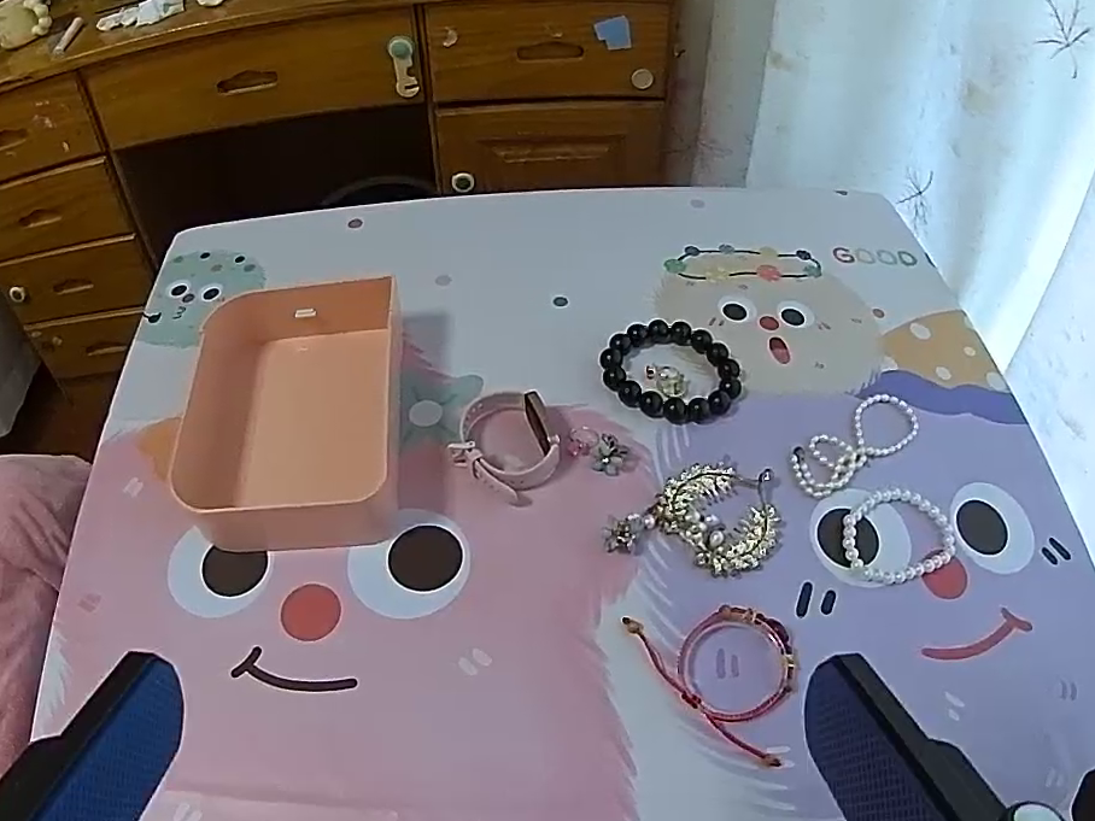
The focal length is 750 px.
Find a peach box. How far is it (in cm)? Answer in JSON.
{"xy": [285, 446], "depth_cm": 46.1}
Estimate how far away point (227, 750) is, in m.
0.347
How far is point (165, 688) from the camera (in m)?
0.102
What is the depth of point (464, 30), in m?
0.863
